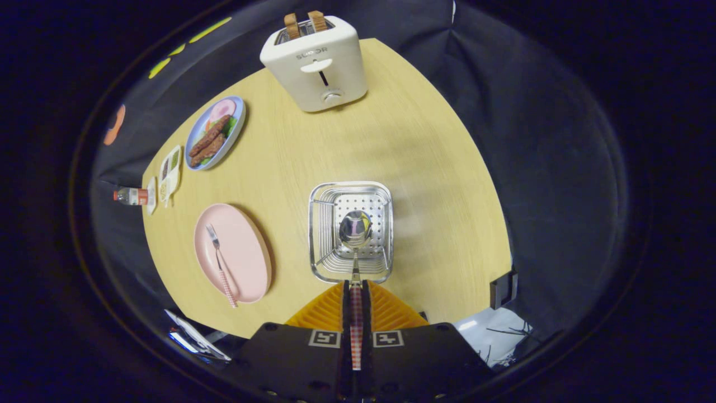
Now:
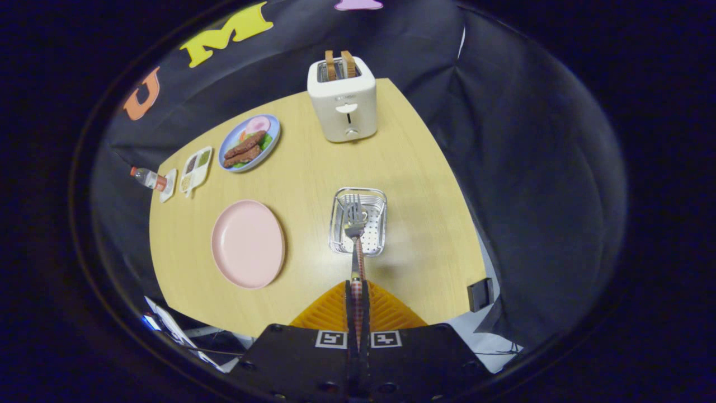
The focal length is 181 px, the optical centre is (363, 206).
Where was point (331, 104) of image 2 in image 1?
[294, 64]
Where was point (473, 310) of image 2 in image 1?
[493, 306]
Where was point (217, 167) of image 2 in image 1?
[186, 168]
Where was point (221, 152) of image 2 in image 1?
[187, 150]
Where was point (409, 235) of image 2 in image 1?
[422, 226]
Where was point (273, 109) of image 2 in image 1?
[239, 90]
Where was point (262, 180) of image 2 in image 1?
[233, 173]
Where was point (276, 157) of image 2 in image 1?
[243, 144]
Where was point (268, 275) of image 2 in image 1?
[261, 285]
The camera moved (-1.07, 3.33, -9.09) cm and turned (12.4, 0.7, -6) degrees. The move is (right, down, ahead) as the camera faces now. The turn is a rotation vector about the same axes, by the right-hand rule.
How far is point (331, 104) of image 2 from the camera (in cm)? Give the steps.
Match in image 1: (294, 64)
Lens distortion: too large to triangulate
Depth ≈ 26.9 cm
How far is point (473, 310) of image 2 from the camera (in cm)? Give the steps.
Match in image 1: (493, 306)
Lens distortion: too large to triangulate
Depth ≈ 24.7 cm
